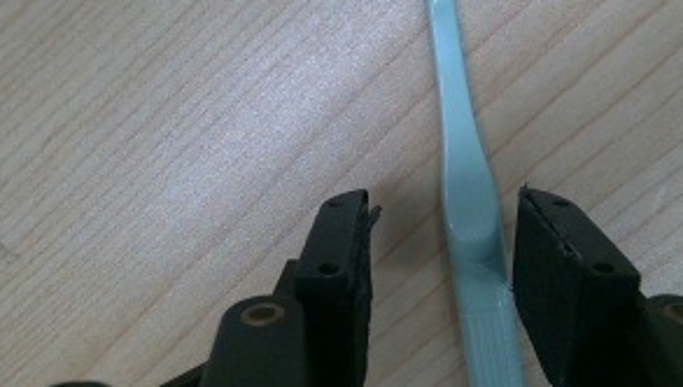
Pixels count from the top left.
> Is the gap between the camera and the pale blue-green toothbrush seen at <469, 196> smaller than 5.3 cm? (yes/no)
No.
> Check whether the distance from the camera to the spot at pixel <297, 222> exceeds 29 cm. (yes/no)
No.
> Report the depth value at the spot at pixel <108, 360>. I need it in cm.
13.8 cm.
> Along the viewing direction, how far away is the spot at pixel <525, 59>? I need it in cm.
10.8 cm.
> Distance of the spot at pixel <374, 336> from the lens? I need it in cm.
12.5 cm.
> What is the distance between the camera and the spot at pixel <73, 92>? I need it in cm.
12.6 cm.
